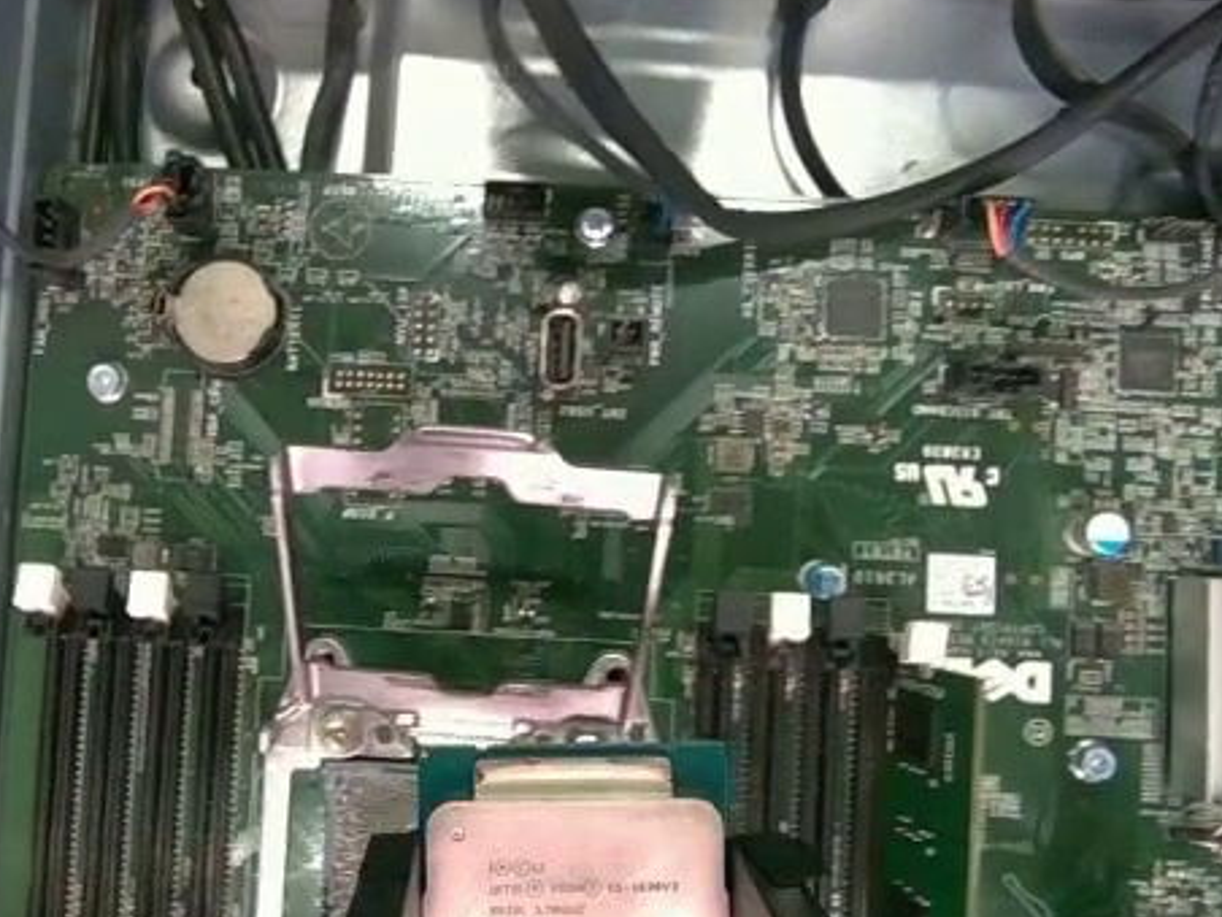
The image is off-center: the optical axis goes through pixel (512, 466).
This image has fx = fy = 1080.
1. From the gripper camera's point of view, where exactly is the round coin battery? Please answer with x, y, z in cm using the axes x right, y up, z backward.
(-5.6, 2.9, -20.6)
2. camera frame is x right, y up, z backward. where is the chip, in cm?
(1.0, -6.3, -14.9)
